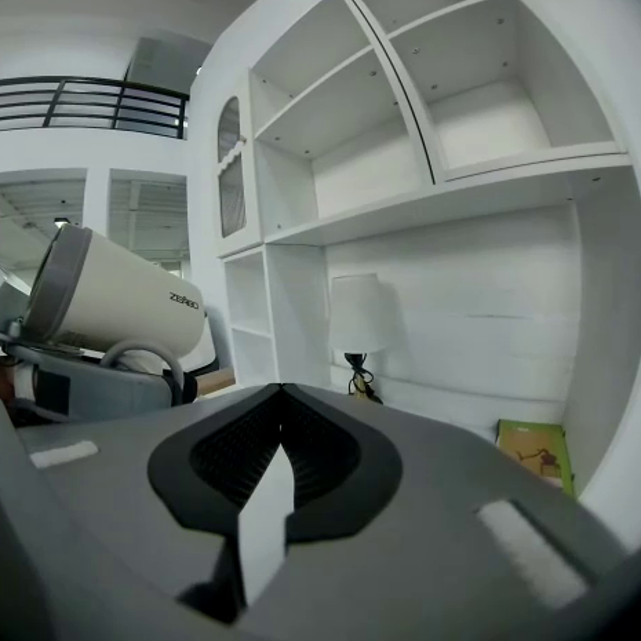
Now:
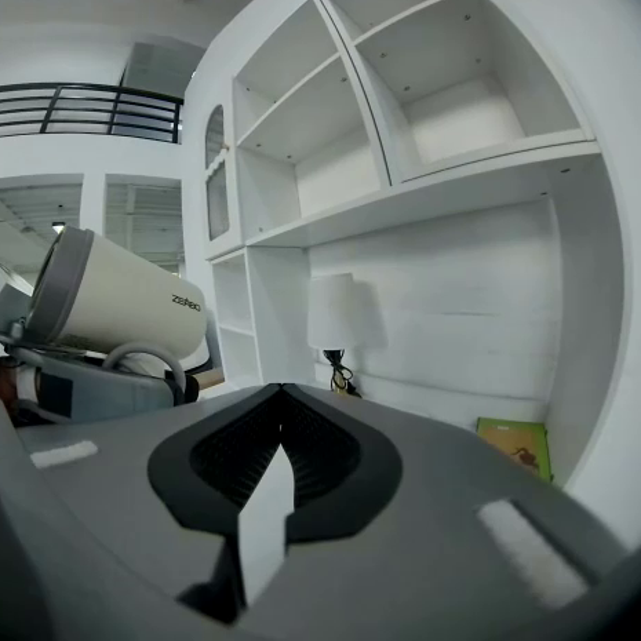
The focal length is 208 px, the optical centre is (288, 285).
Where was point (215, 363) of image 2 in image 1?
[223, 363]
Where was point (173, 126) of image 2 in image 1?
[178, 122]
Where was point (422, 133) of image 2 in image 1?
[448, 133]
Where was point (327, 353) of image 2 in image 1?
[348, 356]
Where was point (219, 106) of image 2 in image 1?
[233, 99]
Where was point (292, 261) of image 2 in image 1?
[310, 260]
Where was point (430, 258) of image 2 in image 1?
[455, 260]
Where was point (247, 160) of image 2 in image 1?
[265, 154]
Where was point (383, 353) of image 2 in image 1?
[403, 355]
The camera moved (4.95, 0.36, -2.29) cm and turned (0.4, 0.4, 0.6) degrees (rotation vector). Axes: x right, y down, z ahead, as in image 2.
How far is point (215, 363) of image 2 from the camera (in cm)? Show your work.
Same point in image 1: (223, 363)
Lens distortion: small
With the camera's turn undone = (223, 363) rotated by (-0.4, -0.4, -0.6) degrees = (222, 366)
Parallax in x = 222 - 215 = 7 px, too small to triangulate
Depth by eye: about 144.3 cm
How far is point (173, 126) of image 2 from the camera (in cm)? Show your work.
Same point in image 1: (178, 122)
Lens distortion: too large to triangulate
Depth by eye: about 206.3 cm
